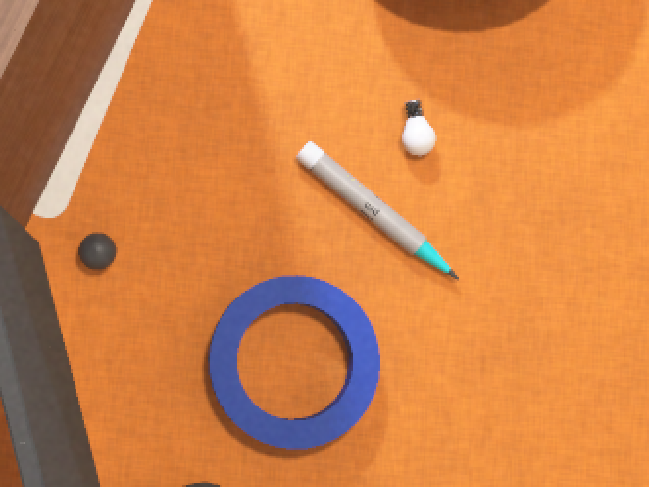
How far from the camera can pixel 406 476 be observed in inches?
38.31

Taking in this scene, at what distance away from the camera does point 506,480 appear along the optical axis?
98.1 centimetres

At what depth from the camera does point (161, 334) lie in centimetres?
96.0

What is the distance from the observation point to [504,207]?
994mm
